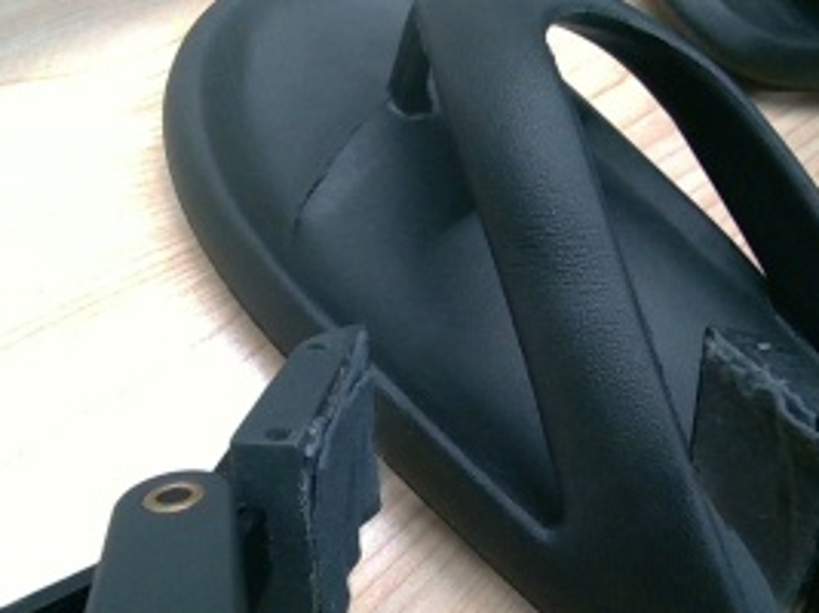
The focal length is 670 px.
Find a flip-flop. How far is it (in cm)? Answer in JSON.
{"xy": [421, 203], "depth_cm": 17.0}
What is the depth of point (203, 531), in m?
0.064
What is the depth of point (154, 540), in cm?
6.3
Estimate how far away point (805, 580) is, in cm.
7.9
